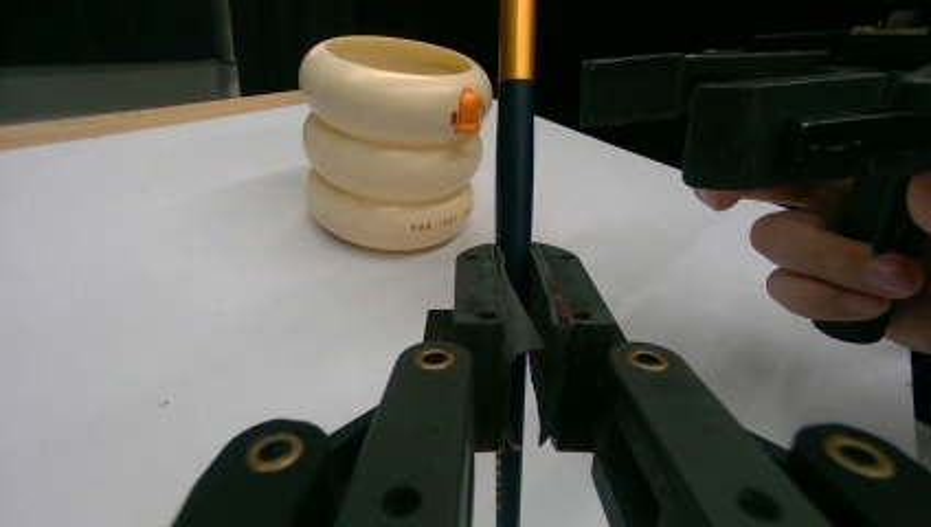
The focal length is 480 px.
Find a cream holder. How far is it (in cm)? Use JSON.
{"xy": [398, 93], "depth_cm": 22.2}
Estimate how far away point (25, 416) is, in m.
0.164
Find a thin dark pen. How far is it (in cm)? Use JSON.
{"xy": [508, 198], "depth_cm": 9.0}
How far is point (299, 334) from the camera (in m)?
0.216
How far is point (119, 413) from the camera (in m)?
0.170
